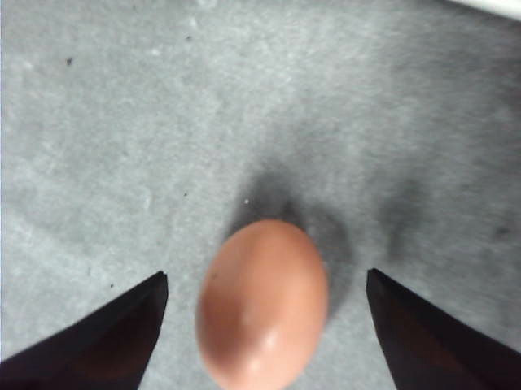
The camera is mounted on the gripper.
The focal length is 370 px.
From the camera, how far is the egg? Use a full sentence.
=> In this image, the depth of the egg is roughly 11.0 cm.
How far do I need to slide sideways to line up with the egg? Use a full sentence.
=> To line the gripper up with the egg, it needs to move 0.2 cm left.
